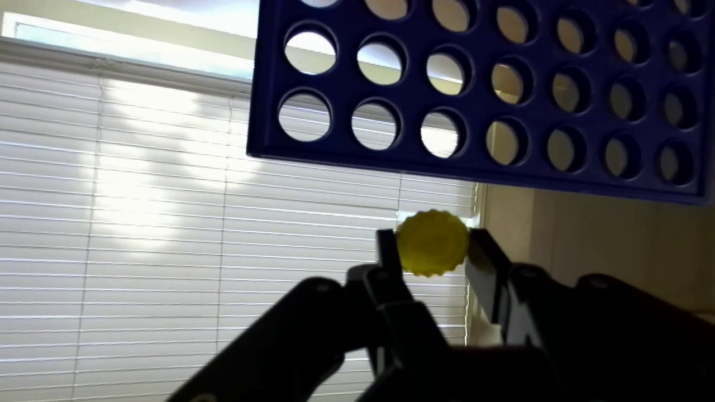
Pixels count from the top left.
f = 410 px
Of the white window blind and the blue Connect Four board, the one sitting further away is the white window blind.
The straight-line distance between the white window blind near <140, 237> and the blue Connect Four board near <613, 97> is 679 mm.
